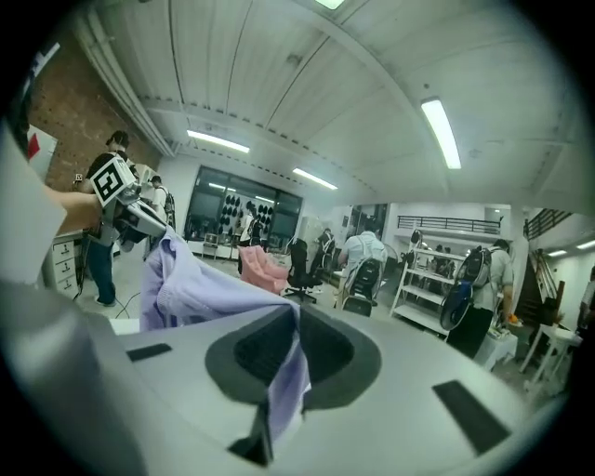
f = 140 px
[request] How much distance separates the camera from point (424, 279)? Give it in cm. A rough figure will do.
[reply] 270cm
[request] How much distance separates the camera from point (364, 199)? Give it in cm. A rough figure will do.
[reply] 409cm
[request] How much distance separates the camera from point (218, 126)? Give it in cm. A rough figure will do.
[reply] 208cm
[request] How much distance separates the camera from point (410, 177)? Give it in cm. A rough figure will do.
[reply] 228cm
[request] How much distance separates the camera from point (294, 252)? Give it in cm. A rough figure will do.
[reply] 234cm
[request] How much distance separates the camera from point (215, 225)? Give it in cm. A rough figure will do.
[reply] 384cm
